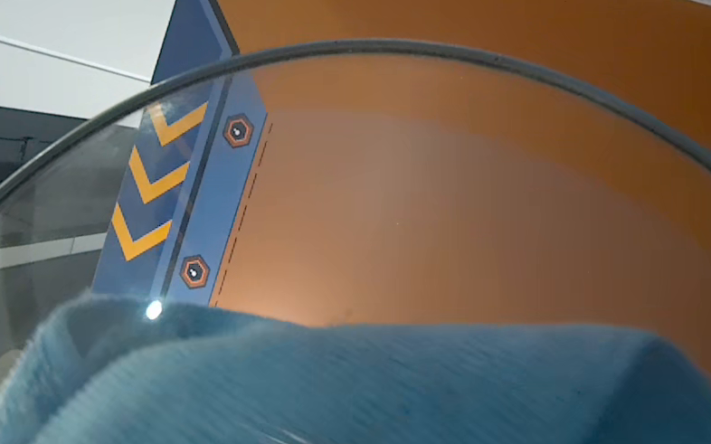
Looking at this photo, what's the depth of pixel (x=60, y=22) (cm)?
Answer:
205.4
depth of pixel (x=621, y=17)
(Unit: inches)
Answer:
28.2
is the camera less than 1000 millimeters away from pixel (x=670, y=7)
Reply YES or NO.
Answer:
YES
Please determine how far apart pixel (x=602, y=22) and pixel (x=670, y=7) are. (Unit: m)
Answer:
0.074
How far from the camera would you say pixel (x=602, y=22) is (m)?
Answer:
0.721
